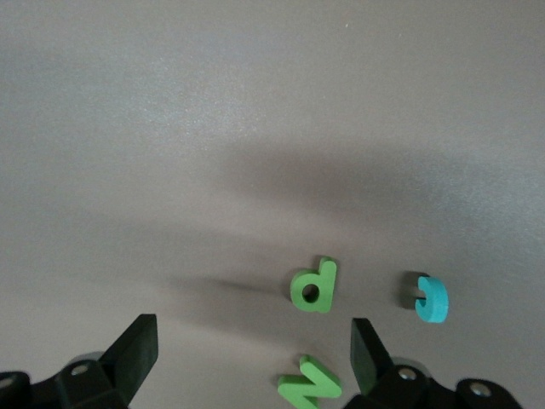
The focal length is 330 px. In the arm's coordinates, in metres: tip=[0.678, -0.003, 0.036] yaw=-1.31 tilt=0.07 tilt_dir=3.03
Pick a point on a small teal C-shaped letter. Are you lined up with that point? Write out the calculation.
Small teal C-shaped letter: pixel (432, 308)
Going straight down, the gripper lands at: (260, 298)
Gap right in the image ≈ 0.097 m
Gap up in the image ≈ 0.002 m
Image right, in the arm's axes = (cos(yaw), sin(yaw)) = (cos(-1.31), sin(-1.31)) = (0.258, -0.966)
Image up, in the arm's axes = (-sin(yaw), cos(yaw)) = (0.966, 0.258)
Move = gap right · image right + gap up · image up = 0.097 · (0.258, -0.966) + 0.002 · (0.966, 0.258) = (0.027, -0.093) m
Target = tip + move = (0.678, -0.003) + (0.027, -0.093) = (0.705, -0.096) m
Length of the move = √(0.027² + (-0.093)²) = 0.097 m
Lined up (within 0.02 m)? 0.097 ≥ 0.02, so no
